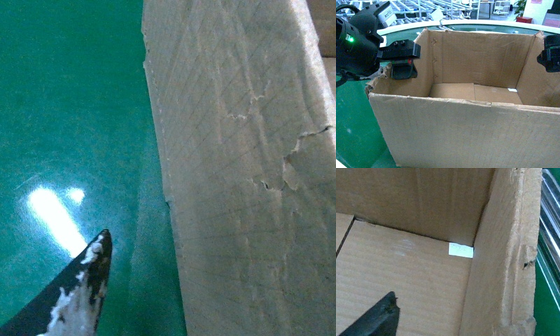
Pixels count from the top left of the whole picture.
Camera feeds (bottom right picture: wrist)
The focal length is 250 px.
To be in line with the small white label at (461, 250), the fingertips should slide 0.4 inches left.
Moving straight along its axis, the tool tip reaches the level of the small white label at (461, 250) after 7.1 inches.
